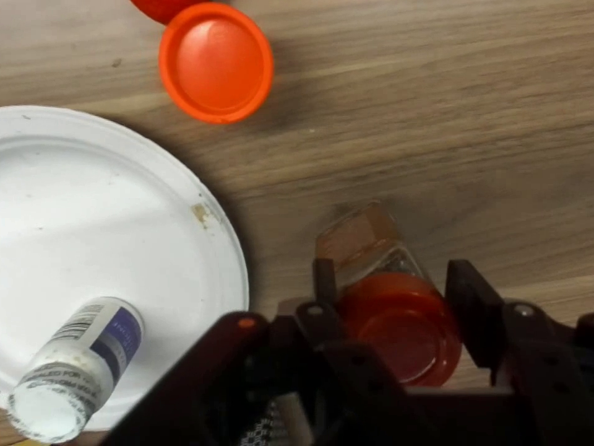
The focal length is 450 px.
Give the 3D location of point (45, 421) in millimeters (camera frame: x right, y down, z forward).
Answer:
(-128, 101, 235)

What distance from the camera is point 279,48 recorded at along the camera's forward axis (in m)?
0.252

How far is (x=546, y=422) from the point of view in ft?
0.250

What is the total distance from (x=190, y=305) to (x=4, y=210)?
126mm

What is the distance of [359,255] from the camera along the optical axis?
7.39 inches

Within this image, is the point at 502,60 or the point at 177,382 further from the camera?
the point at 502,60

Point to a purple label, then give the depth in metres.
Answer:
(119, 334), 0.278 metres

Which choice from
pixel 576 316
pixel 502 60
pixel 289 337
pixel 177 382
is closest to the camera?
pixel 177 382

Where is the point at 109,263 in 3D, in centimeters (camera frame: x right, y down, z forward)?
(-12.0, 2.6, 29.4)

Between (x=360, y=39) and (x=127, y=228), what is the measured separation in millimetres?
178

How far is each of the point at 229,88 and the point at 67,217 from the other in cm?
14.5

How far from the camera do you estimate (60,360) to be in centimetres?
24.7

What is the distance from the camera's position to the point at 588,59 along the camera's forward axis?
250mm

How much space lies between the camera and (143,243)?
0.289 meters

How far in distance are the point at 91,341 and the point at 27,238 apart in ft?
0.271

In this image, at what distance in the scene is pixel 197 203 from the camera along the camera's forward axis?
0.260 meters

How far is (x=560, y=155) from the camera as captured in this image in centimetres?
26.8

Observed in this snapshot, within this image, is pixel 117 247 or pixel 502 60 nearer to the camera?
pixel 502 60
